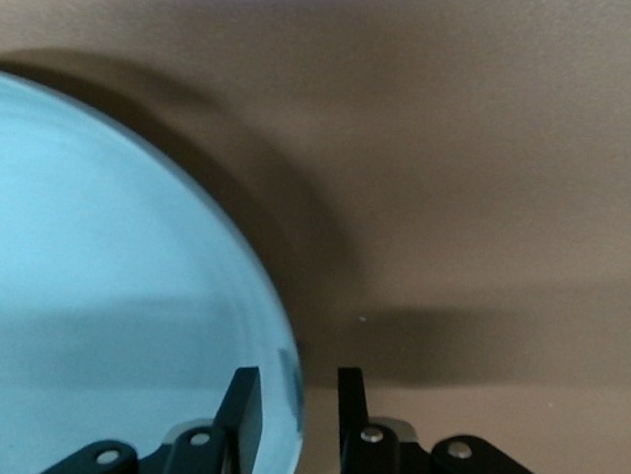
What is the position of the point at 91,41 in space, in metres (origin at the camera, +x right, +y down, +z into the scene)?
(-0.065, -0.057, 0.146)

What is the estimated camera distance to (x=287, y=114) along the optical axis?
0.147 meters

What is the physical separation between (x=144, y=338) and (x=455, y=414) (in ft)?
0.378

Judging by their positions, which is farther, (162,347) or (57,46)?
(162,347)

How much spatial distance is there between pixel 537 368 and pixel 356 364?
61 millimetres

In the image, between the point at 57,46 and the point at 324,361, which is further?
the point at 324,361

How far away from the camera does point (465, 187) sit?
147 mm

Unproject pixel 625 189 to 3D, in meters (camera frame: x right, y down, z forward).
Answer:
(0.088, -0.013, 0.139)

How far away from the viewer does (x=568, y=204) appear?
14.4 cm

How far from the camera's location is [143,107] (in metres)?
0.153

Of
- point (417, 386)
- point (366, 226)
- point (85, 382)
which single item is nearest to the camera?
point (366, 226)

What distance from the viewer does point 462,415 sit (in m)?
0.184

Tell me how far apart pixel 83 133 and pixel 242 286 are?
0.067 meters

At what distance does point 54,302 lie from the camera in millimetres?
187

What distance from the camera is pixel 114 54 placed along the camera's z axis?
0.147 meters

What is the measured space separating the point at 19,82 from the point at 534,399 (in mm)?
189

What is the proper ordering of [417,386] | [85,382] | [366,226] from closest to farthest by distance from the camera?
[366,226], [417,386], [85,382]

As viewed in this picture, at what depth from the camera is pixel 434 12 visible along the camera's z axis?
128 millimetres

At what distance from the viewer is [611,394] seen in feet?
0.557

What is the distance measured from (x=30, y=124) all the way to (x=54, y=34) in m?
0.028

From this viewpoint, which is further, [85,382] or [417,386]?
[85,382]

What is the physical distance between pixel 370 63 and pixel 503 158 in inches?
1.81

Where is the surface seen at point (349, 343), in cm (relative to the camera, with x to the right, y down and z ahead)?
(1.2, 3.7, 17.9)
